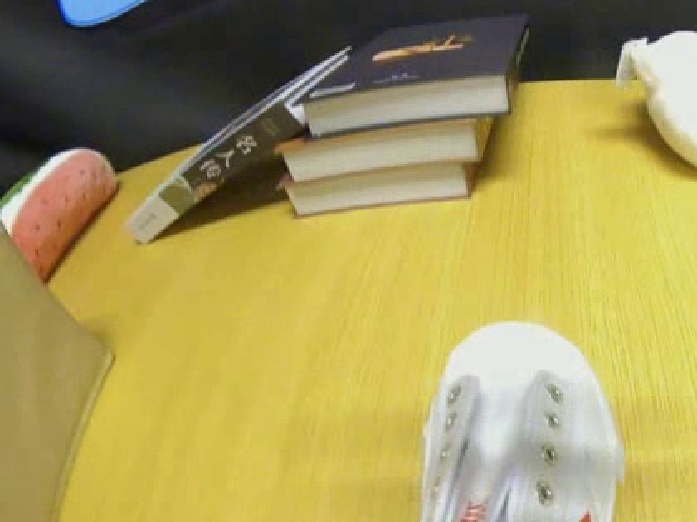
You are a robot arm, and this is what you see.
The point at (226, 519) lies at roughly 28.3cm from the camera.
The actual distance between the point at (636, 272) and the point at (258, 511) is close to 28.6cm.
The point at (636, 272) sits 31.4cm from the camera.
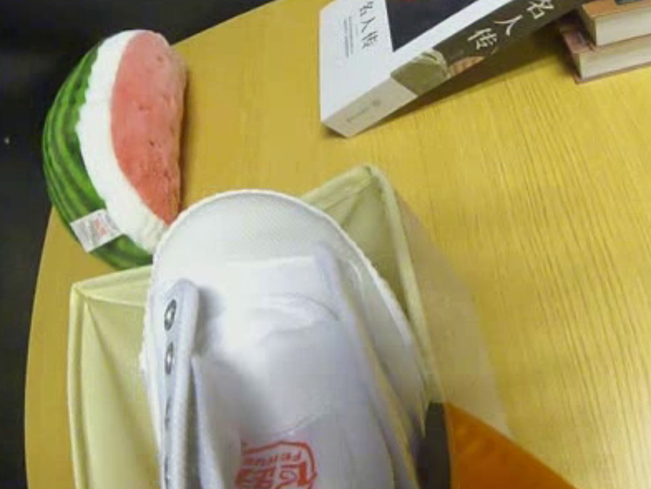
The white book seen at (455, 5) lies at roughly 37.0cm from the camera.
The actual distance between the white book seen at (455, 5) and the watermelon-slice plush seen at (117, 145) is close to 32.5cm.
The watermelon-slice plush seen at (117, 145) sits 47.0cm from the camera.
